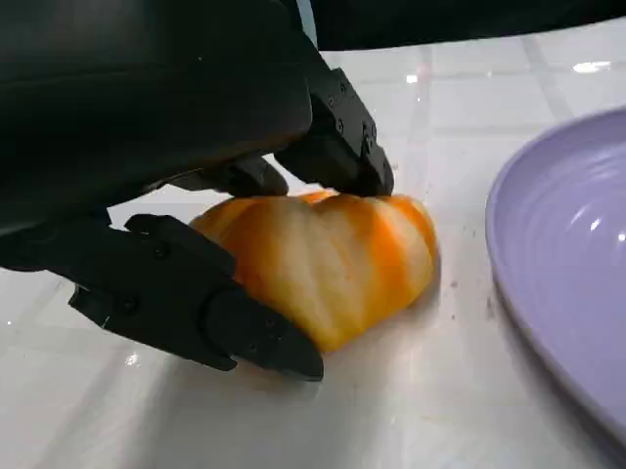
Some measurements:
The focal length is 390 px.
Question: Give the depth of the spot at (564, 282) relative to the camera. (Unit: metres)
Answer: The spot at (564, 282) sits about 0.148 metres away.

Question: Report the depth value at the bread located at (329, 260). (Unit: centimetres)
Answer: Around 12.8 centimetres.

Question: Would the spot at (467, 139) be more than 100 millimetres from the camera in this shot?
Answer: Yes.

